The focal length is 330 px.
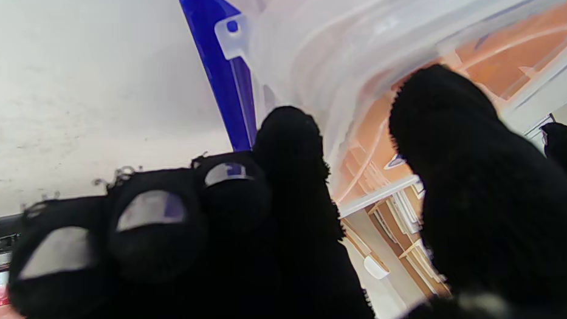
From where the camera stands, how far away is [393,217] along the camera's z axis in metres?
0.82

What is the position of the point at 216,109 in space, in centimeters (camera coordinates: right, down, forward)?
(-4.4, -3.2, 21.0)

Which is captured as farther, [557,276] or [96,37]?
[96,37]

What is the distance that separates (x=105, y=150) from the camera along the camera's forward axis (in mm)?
201

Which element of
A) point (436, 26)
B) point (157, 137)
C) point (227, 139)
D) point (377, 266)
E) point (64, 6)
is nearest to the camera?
point (436, 26)

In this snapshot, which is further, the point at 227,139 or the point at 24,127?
the point at 227,139

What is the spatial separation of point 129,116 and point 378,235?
27.17 inches

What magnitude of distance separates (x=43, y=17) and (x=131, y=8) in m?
0.03

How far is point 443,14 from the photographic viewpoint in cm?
9.1

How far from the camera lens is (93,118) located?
0.17 meters

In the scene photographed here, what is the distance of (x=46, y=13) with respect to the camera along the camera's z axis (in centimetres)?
11.4

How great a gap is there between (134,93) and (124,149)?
0.180 ft

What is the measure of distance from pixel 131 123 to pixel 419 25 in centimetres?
16.0

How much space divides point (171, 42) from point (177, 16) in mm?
15

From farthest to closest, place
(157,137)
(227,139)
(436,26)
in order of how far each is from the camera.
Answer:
(227,139), (157,137), (436,26)

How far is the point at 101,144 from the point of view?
0.19 meters

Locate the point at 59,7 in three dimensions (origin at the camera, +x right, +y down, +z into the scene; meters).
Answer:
(-0.082, -0.056, 0.114)

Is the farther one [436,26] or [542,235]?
[436,26]

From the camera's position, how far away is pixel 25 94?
0.14 m

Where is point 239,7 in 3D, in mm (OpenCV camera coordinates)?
(-20, -69, 147)

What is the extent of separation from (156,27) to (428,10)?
107 millimetres

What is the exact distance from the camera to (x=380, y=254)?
0.73 meters

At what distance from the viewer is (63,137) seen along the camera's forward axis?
0.575 feet
